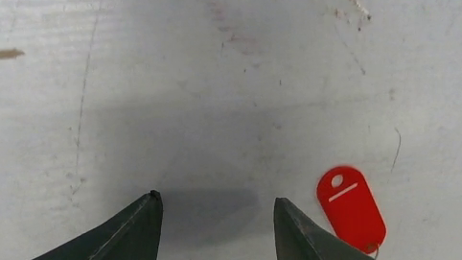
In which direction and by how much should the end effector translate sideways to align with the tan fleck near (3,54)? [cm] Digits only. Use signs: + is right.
-7.2
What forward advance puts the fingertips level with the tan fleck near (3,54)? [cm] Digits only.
2.7
